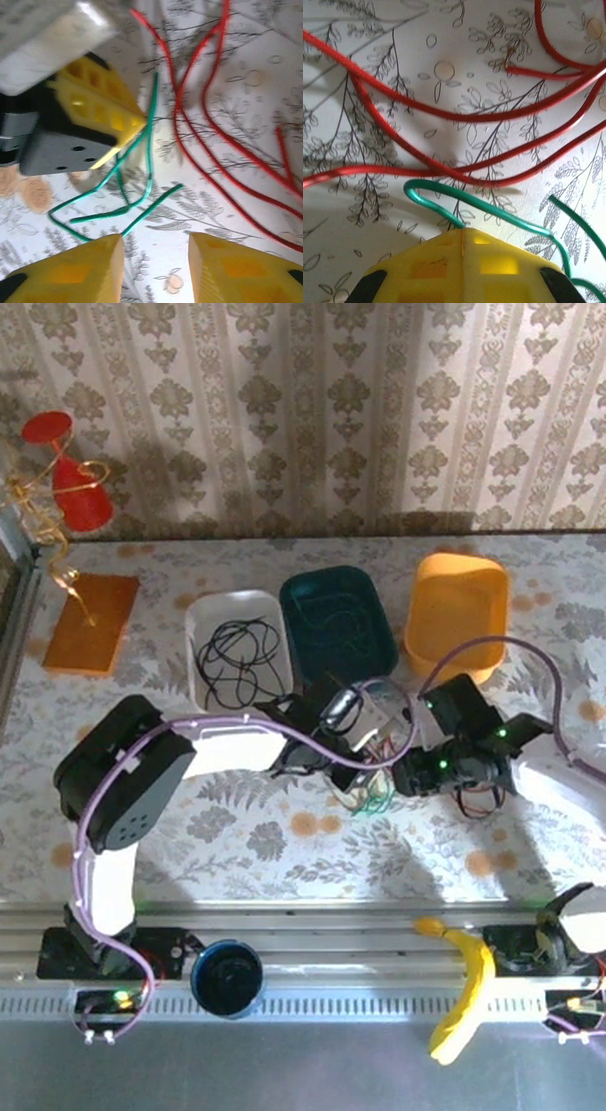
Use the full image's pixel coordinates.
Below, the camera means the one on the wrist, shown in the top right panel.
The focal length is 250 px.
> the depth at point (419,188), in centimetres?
9.6cm.
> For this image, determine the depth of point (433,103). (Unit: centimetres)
10.2cm.
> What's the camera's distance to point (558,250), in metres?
0.112m.
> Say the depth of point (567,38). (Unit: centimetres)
12.7cm.
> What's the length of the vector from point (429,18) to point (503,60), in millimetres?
38mm.
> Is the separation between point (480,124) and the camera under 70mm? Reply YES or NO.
NO.
